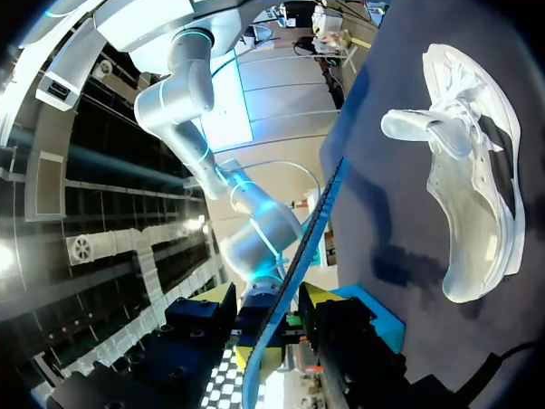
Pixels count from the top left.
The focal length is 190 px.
Q1. which of the point at x=163, y=223 and the point at x=325, y=178 does the camera see from farther away
Return JSON.
A1. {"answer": "point at x=163, y=223"}

Q2. Of the point at x=196, y=160 and the point at x=146, y=309, which has the smaller depth? Return JSON.
A2. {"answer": "point at x=196, y=160"}

Q3. Checking: how far is the point at x=249, y=109 from my camera right now in feet? Return JSON.
A3. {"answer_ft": 7}

